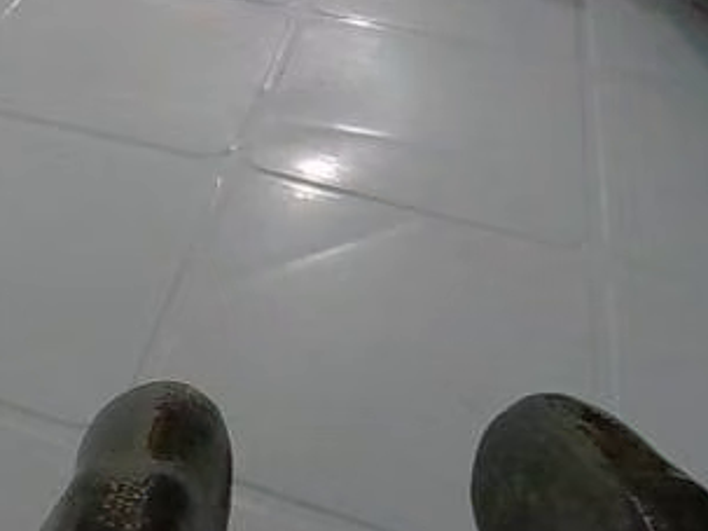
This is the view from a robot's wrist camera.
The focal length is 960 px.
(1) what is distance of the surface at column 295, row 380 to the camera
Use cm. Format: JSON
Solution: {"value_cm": 23.0}
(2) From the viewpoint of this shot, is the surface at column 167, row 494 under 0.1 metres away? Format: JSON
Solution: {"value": true}
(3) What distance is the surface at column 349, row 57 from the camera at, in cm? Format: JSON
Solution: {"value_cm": 35.3}
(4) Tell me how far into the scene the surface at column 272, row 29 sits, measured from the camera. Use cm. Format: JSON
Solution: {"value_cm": 36.8}
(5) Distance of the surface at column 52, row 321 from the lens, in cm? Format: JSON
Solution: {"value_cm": 24.2}
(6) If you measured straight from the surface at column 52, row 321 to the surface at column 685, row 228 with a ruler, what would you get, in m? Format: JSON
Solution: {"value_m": 0.181}
